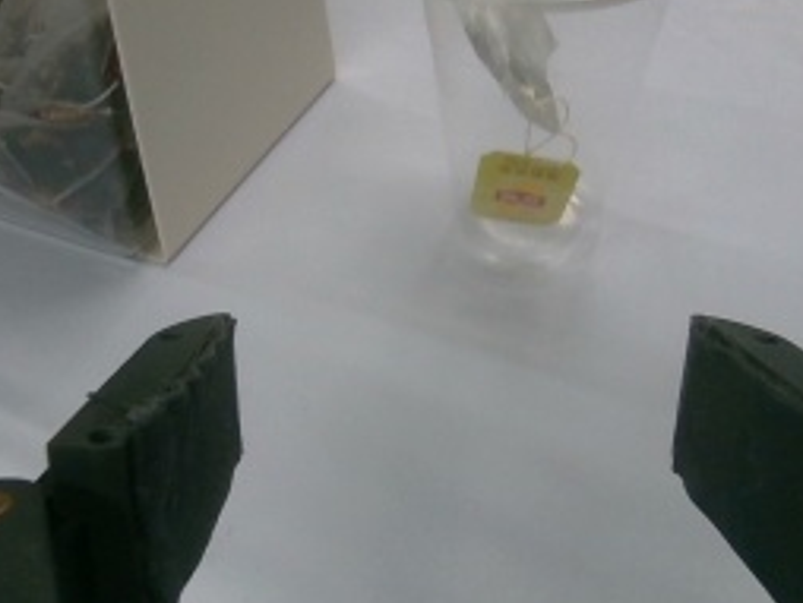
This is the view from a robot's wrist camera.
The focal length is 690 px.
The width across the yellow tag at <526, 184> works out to 2.7cm.
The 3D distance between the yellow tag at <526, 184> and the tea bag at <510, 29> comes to 4.9cm.
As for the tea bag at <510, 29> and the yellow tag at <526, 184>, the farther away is the yellow tag.
